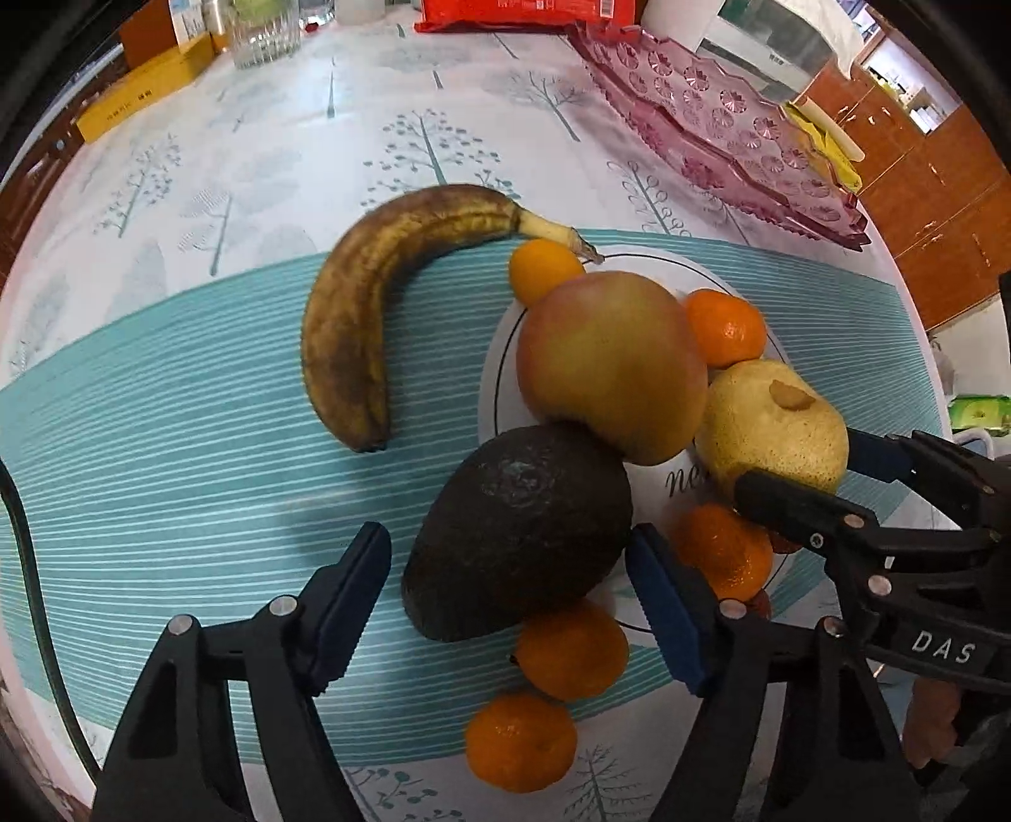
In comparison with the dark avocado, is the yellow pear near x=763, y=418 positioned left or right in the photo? right
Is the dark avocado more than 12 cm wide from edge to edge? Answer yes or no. no
